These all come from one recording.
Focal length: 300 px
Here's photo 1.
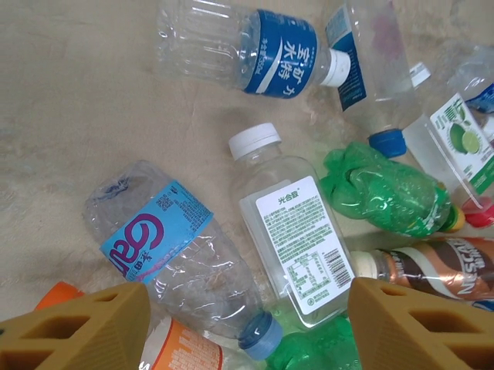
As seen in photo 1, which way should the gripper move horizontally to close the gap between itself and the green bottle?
right
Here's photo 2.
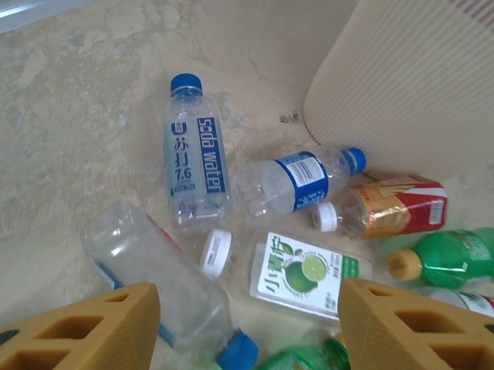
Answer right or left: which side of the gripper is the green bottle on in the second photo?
right
